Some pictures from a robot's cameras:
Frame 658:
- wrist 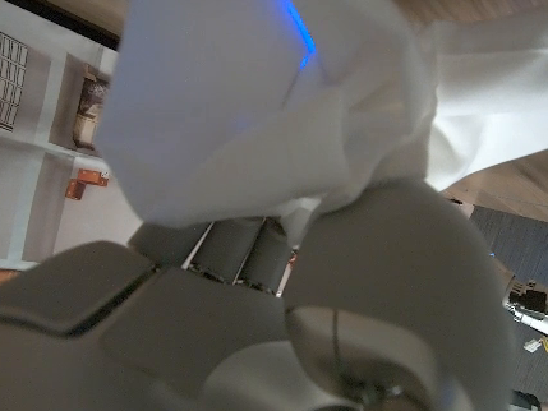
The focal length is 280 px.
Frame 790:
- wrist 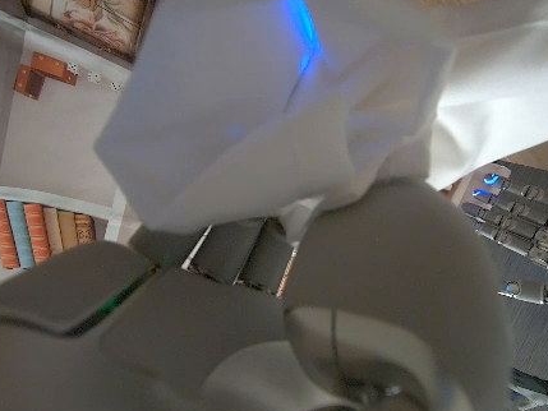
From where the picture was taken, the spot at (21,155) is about four hundred thirty-two millimetres away.
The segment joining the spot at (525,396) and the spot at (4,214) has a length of one thousand six hundred eleven millimetres.
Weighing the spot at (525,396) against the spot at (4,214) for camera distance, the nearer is the spot at (4,214).
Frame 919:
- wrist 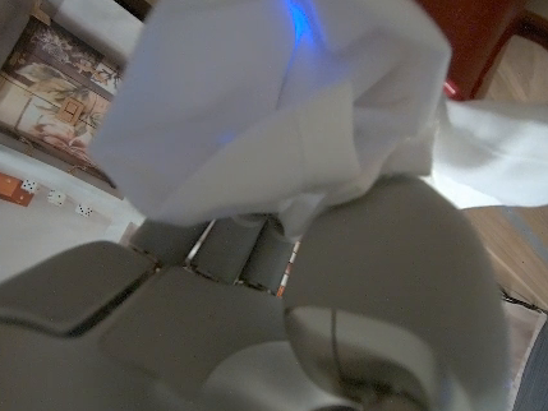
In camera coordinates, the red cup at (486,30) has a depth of one hundred five millimetres.
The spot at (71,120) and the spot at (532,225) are five hundred forty-four millimetres apart.
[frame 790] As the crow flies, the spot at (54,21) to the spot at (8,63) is seventy-five millimetres.
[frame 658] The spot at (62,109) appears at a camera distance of five hundred thirty-five millimetres.
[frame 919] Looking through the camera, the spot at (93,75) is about three hundred thirty-nine millimetres away.
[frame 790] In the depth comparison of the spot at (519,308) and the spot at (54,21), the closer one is the spot at (54,21).
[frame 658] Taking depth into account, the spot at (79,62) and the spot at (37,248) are three hundred fourteen millimetres apart.
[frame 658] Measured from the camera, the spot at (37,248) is five hundred fifty-seven millimetres away.
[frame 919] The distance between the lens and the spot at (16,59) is three hundred fourteen millimetres.
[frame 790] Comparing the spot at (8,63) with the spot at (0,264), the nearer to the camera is the spot at (8,63).
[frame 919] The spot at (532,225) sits three hundred ten millimetres from the camera.
